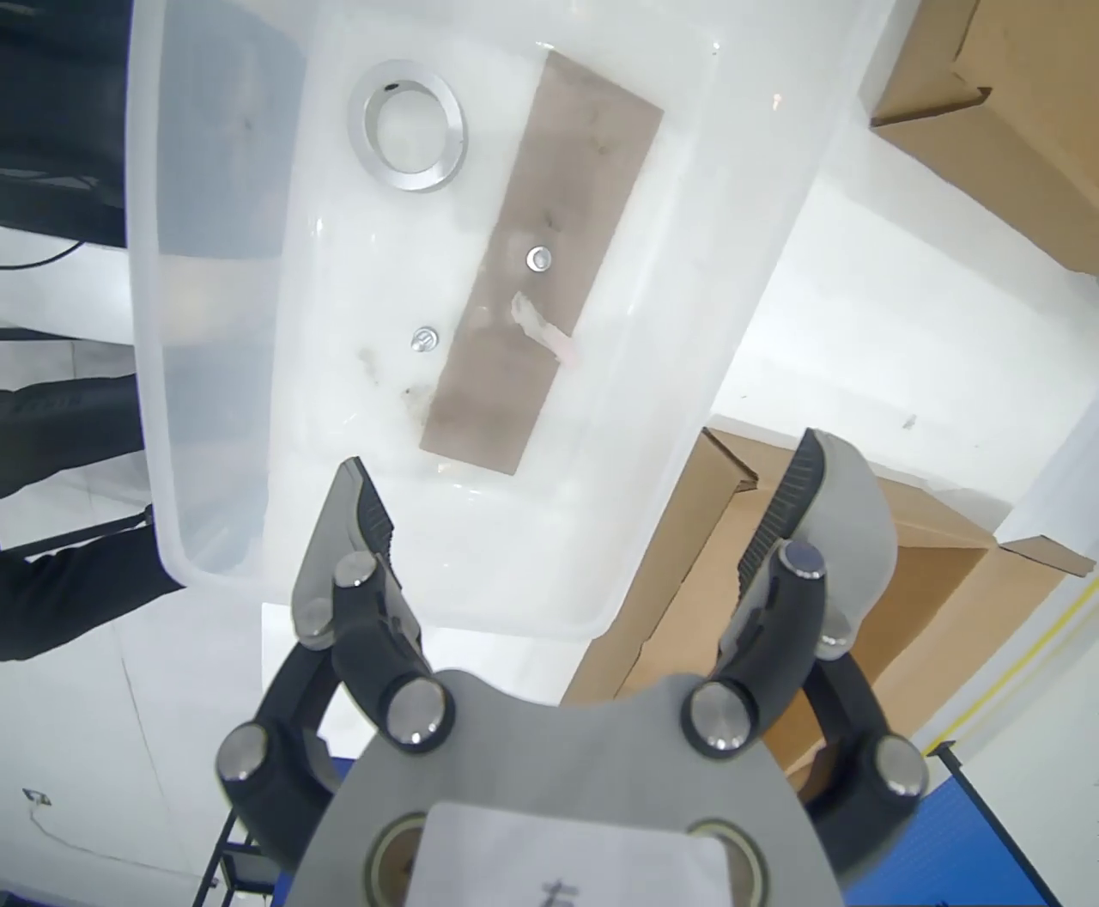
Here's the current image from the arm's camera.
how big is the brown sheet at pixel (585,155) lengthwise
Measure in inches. 8.5 in
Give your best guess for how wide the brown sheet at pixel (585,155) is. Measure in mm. 59 mm
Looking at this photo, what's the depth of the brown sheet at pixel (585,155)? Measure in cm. 19.6 cm
